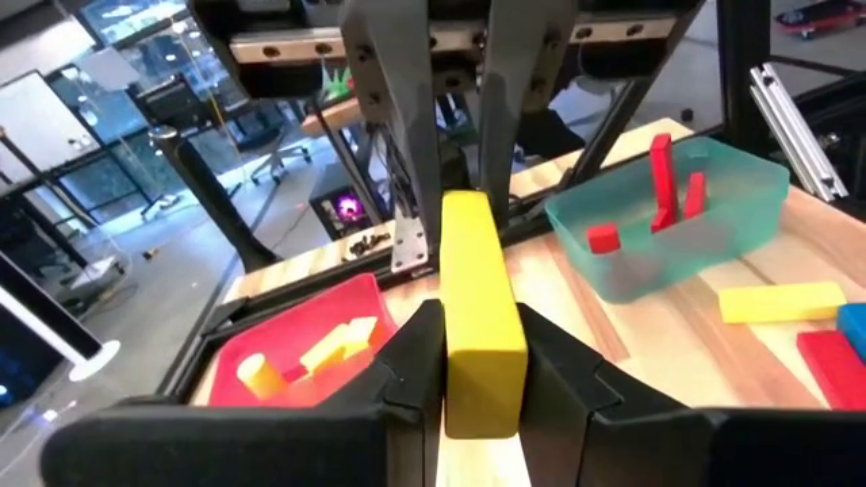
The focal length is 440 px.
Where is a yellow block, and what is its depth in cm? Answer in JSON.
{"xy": [489, 356], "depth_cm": 8.1}
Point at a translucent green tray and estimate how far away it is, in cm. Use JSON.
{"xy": [663, 257], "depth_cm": 37.7}
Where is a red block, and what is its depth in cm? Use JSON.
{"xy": [836, 367], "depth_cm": 27.5}
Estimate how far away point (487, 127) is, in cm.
14.6
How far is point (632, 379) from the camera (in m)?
0.067
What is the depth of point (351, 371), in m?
0.389
